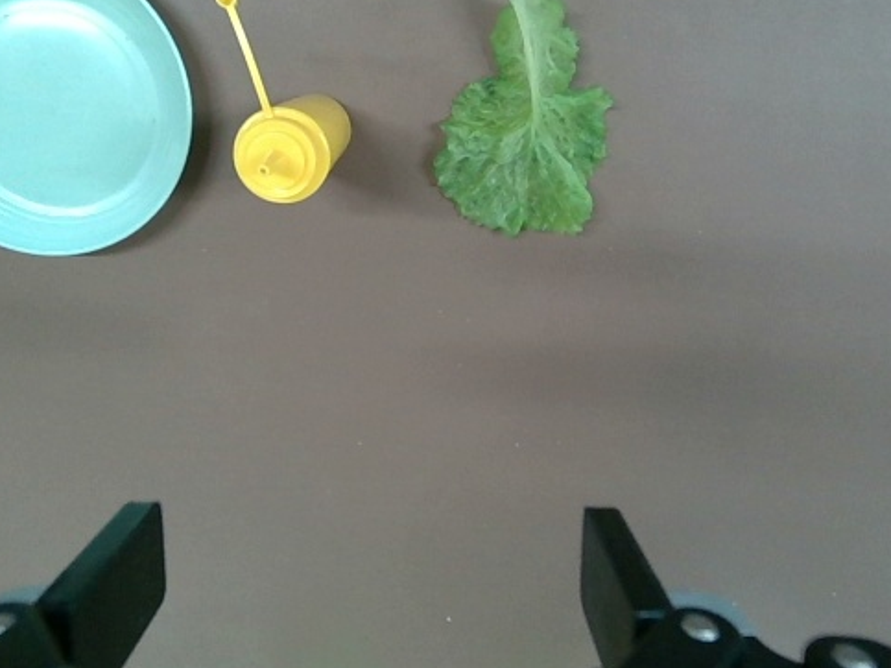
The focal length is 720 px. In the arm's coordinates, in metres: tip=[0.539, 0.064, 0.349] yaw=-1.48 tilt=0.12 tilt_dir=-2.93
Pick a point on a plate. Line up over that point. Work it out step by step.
Plate: pixel (35, 102)
Going straight down, the gripper lands at: (399, 231)
Error right in the picture ~ -0.239 m
Error up in the picture ~ 0.092 m
Picture right, in the arm's axes = (cos(yaw), sin(yaw)) = (cos(-1.48), sin(-1.48)) = (0.091, -0.996)
Picture up, in the arm's axes = (-sin(yaw), cos(yaw)) = (0.996, 0.091)
Move = error right * picture right + error up * picture up = -0.239 * (0.091, -0.996) + 0.092 * (0.996, 0.091) = (0.070, 0.246) m
Target = tip + move = (0.539, 0.064) + (0.070, 0.246) = (0.609, 0.310) m
Length of the move = sqrt(0.070**2 + 0.246**2) = 0.256 m
Lined up already (within 0.02 m)? 0.256 >= 0.02, so no
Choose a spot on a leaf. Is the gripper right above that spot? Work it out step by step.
Leaf: pixel (519, 159)
Going straight down, the gripper lands at: (399, 231)
Error right in the picture ~ 0.081 m
Error up in the picture ~ 0.052 m
Picture right, in the arm's axes = (cos(yaw), sin(yaw)) = (cos(-1.48), sin(-1.48)) = (0.091, -0.996)
Picture up, in the arm's axes = (-sin(yaw), cos(yaw)) = (0.996, 0.091)
Move = error right * picture right + error up * picture up = 0.081 * (0.091, -0.996) + 0.052 * (0.996, 0.091) = (0.059, -0.076) m
Target = tip + move = (0.539, 0.064) + (0.059, -0.076) = (0.598, -0.012) m
Length of the move = sqrt(0.059**2 + (-0.076)**2) = 0.096 m
Lined up (within 0.02 m)? 0.096 >= 0.02, so no
